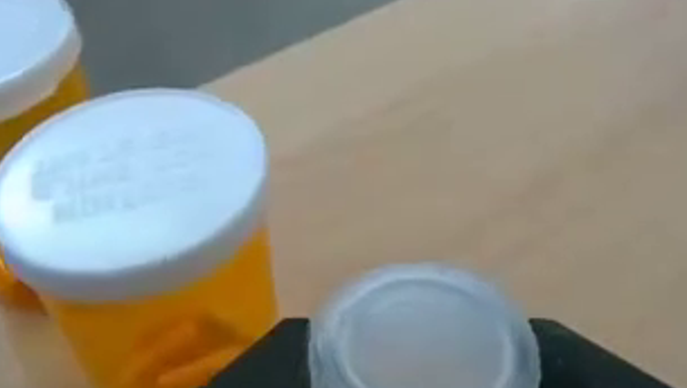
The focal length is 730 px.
Input: Quick check: how far is the surface at x=521, y=258 from the surface at x=370, y=195?
a) 4 cm b) 11 cm c) 7 cm d) 17 cm
Output: a
Input: farther from camera: the surface at x=19, y=19 than the surface at x=255, y=7?
a) No b) Yes
Output: a
Input: What distance separates the surface at x=359, y=53 from the camera?
a) 17 cm b) 49 cm c) 34 cm d) 24 cm
Output: d
